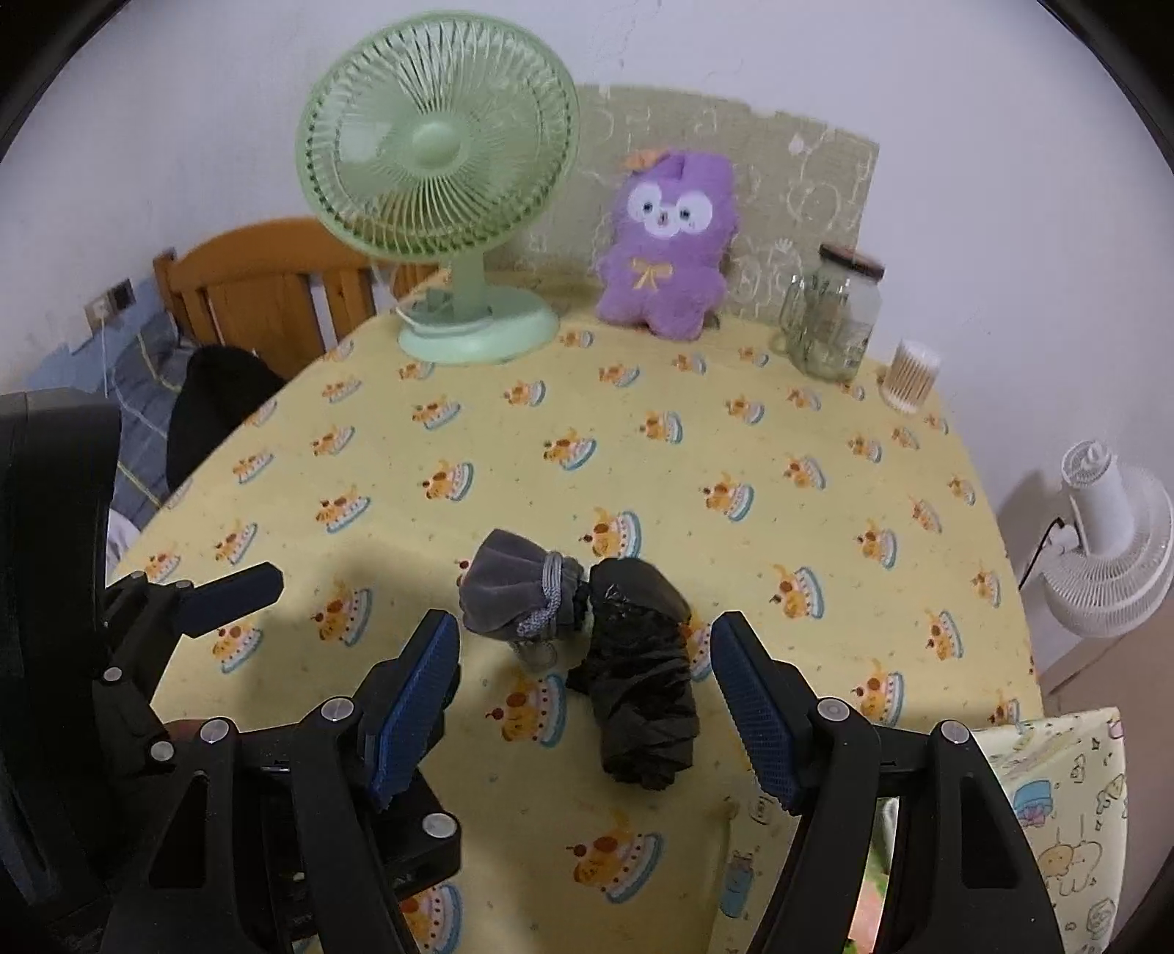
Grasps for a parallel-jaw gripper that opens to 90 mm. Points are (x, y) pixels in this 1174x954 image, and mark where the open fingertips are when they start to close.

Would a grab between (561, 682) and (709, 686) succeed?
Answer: Yes

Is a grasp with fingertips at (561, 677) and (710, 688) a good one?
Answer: Yes

